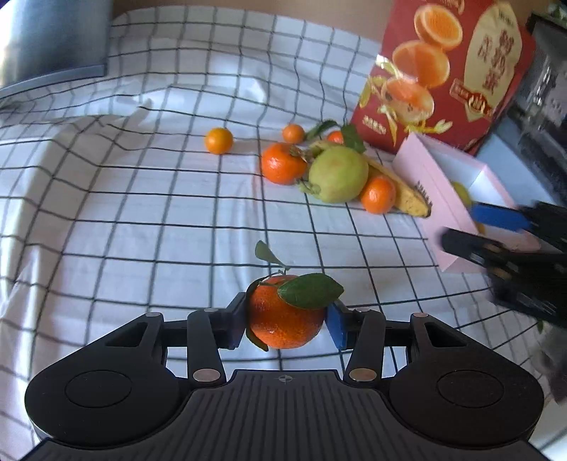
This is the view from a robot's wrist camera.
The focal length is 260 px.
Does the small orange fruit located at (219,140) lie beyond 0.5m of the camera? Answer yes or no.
no
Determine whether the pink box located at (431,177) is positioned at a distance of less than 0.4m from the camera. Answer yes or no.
yes
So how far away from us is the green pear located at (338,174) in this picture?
0.249m
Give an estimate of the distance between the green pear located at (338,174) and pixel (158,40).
0.322m
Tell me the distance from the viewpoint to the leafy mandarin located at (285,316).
0.125m
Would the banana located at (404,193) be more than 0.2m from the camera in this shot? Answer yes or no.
yes
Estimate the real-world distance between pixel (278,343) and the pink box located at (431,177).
0.279m
